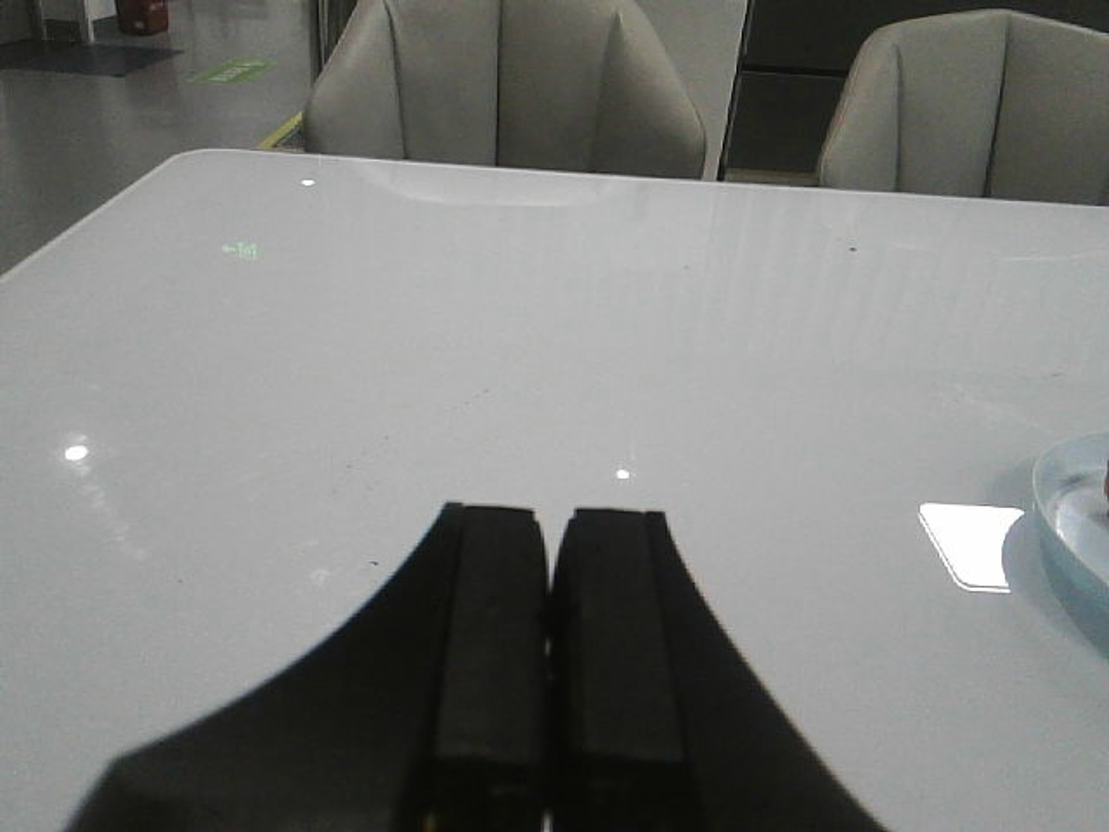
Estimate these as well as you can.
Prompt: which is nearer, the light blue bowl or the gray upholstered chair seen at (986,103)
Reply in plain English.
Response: The light blue bowl is in front.

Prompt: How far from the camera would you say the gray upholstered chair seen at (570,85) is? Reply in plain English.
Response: Roughly 108.0cm from the viewpoint.

